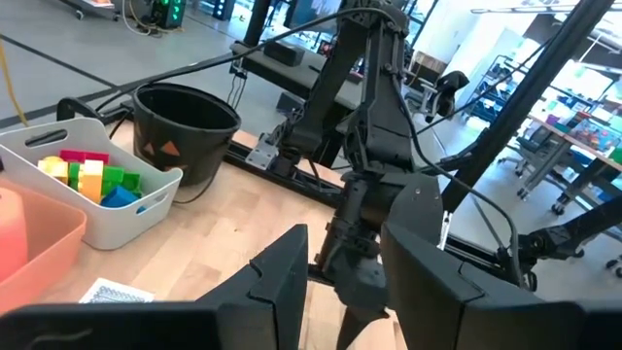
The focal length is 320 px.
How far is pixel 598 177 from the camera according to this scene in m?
3.715

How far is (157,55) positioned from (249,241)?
3639 mm

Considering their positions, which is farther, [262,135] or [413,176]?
[262,135]

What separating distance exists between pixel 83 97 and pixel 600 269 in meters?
5.212

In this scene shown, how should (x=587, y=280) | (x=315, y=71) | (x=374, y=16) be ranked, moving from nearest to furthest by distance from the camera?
(x=374, y=16)
(x=315, y=71)
(x=587, y=280)

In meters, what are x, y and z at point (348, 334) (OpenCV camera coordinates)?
(0.042, 0.190, 0.380)

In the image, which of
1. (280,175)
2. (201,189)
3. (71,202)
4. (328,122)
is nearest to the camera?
(71,202)

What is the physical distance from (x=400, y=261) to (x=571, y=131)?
5064 millimetres

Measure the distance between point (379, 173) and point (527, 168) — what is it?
17.790ft

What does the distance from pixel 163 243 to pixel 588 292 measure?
3814 millimetres

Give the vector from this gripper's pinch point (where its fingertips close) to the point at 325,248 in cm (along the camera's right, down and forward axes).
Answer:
(0.3, 6.1, 24.9)

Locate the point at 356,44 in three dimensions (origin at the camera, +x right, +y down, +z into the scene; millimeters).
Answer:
(70, -221, 517)

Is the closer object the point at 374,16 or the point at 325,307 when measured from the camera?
the point at 374,16

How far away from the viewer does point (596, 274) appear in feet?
10.757

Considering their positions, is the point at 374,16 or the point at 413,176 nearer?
the point at 413,176

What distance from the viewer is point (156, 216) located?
461 millimetres

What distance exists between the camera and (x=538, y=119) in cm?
433.8

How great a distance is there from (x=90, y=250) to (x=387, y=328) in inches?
17.11

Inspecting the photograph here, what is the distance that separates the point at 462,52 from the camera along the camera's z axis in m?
4.275

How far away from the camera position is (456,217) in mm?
2953

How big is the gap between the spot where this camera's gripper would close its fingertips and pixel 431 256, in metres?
0.038

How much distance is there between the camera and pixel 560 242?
26.44 inches

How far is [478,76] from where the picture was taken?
434.1 centimetres

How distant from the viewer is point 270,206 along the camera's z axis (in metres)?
0.627

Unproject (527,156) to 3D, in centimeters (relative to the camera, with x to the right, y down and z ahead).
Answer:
(318.5, -33.0, 464.6)

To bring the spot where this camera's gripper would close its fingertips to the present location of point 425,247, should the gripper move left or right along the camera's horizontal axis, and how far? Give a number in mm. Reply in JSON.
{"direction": "right", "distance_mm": 20}

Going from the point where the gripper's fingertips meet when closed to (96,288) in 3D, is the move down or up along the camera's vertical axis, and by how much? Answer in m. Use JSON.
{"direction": "down", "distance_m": 0.104}
